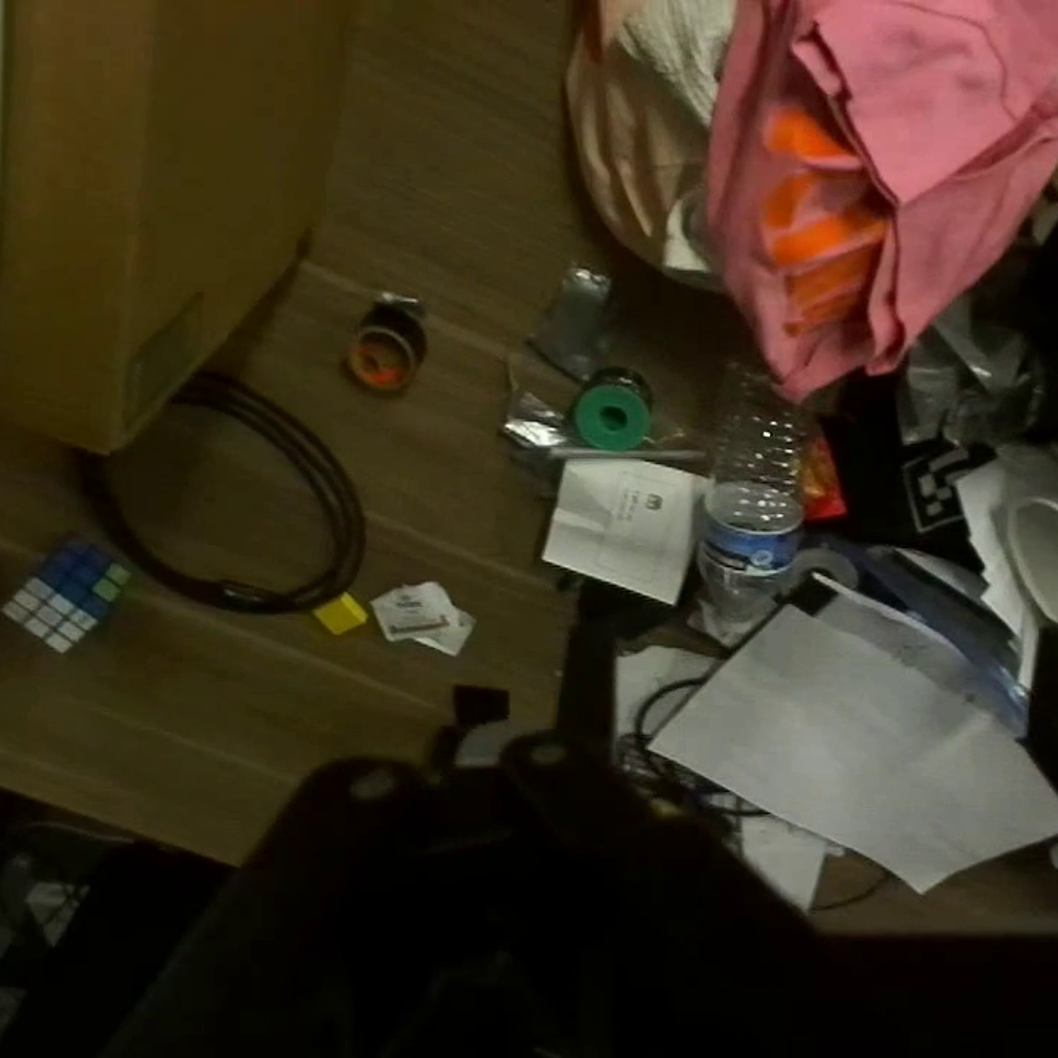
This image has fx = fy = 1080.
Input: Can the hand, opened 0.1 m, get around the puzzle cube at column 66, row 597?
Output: Yes.
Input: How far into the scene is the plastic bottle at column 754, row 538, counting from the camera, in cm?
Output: The plastic bottle at column 754, row 538 lies at roughly 70.0 cm from the camera.
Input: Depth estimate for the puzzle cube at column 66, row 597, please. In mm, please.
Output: Measured from the camera, the puzzle cube at column 66, row 597 is 818 mm away.
